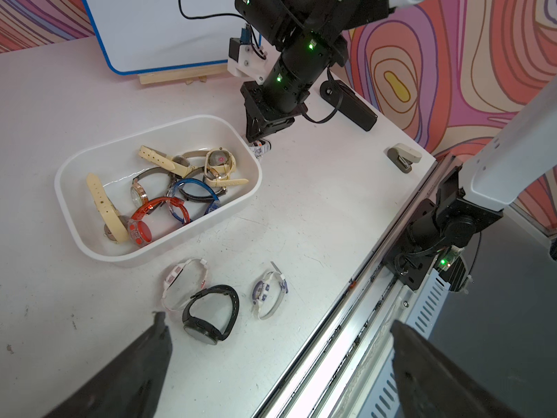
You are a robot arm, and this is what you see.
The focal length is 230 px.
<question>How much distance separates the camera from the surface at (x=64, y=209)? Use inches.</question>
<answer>10.5 inches</answer>
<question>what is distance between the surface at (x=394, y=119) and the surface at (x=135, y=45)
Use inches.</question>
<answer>25.3 inches</answer>
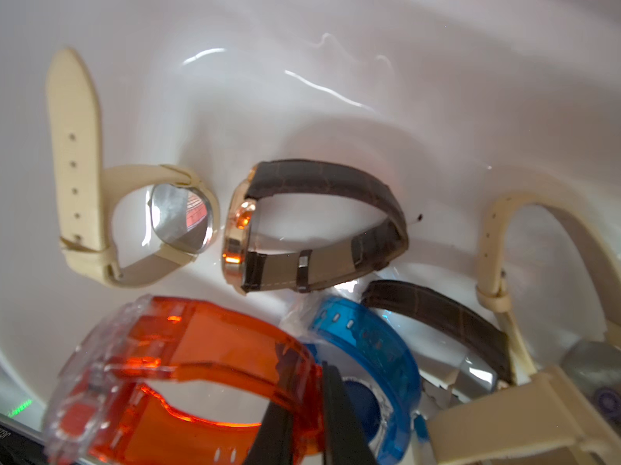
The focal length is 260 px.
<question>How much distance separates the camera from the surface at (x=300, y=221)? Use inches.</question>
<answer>4.8 inches</answer>
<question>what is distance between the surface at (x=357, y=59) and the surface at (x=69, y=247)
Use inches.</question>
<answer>4.4 inches</answer>
